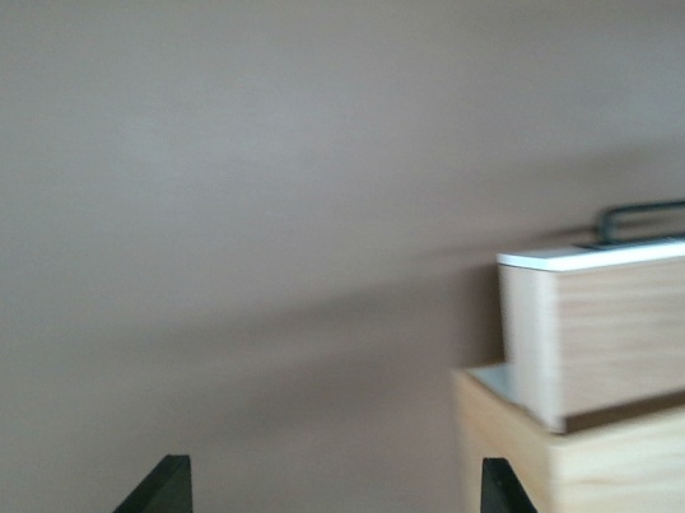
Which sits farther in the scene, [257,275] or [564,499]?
[257,275]

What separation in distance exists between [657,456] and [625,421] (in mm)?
38

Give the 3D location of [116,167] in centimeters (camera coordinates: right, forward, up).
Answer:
(-21.5, 48.6, 8.5)

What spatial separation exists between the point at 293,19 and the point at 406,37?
0.117 meters

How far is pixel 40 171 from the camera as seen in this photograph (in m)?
0.475

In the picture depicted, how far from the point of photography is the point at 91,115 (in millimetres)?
478

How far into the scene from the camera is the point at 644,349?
1.502 feet

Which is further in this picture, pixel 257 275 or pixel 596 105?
pixel 596 105

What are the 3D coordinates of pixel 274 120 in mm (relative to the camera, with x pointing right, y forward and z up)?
(-68, 506, 136)

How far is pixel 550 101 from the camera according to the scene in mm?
555

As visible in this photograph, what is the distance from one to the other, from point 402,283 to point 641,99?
36.1cm

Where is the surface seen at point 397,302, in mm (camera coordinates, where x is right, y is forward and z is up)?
(62, 545, -51)

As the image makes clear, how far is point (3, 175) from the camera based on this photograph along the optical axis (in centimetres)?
47.1

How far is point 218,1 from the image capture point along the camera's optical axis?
1.602ft

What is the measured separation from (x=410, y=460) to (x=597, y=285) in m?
0.290

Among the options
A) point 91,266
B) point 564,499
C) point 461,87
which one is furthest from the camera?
point 461,87

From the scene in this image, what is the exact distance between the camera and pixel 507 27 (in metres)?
0.538

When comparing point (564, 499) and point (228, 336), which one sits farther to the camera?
point (228, 336)

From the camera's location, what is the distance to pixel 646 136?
1.898 ft

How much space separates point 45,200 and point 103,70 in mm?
133

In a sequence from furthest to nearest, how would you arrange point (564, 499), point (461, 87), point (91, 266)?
1. point (461, 87)
2. point (91, 266)
3. point (564, 499)

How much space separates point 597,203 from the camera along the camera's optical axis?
57.6cm

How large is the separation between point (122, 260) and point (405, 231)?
0.289 meters
